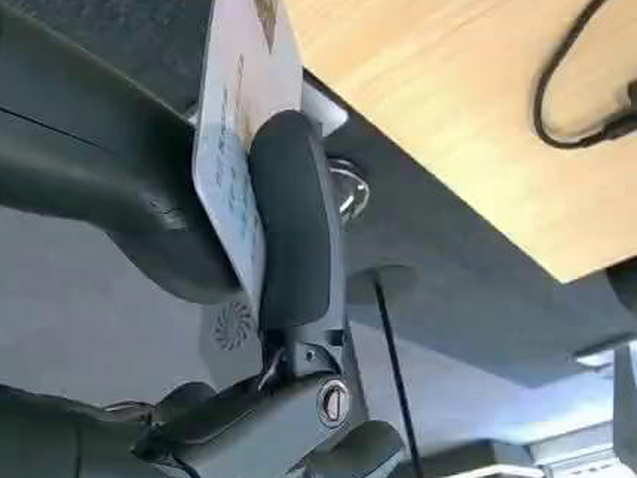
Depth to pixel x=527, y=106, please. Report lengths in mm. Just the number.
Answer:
375
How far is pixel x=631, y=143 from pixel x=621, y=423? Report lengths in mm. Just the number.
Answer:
3299
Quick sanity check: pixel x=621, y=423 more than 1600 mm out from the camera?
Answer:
Yep
